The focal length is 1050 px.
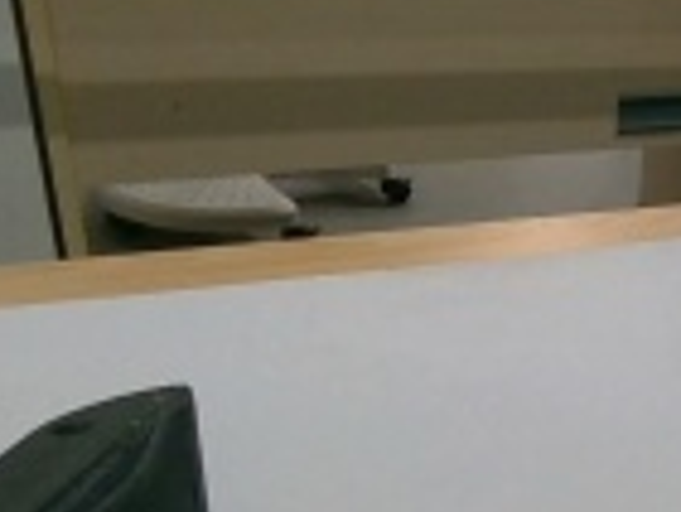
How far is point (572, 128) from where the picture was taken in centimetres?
158.2

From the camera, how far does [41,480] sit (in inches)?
3.09

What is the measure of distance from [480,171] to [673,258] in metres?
1.939

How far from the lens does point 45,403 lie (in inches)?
14.30

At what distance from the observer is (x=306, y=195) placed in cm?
227.0

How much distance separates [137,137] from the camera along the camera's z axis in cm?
146.0

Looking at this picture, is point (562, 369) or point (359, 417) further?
point (562, 369)

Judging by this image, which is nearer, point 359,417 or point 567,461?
point 567,461

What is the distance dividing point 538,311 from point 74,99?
3.630 ft

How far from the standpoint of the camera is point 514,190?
2.286 metres

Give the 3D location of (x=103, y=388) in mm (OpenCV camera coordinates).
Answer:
(-75, 45, 370)

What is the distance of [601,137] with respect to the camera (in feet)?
5.246

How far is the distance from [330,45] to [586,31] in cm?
37.0

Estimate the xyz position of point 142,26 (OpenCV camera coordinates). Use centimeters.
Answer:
(-22.8, -27.6, 140.7)

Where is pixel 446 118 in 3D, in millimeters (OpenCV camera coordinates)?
(156, -197, 1537)

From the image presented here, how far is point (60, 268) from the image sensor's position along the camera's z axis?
0.518 metres

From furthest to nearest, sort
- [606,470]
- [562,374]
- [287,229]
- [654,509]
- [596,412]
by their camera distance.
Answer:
[287,229]
[562,374]
[596,412]
[606,470]
[654,509]

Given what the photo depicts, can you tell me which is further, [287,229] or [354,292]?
[287,229]

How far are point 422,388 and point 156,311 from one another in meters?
0.116

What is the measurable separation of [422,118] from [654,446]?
123.8 cm

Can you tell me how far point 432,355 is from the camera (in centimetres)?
38.3

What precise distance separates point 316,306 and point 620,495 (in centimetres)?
16.4

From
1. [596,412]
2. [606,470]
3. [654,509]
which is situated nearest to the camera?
[654,509]
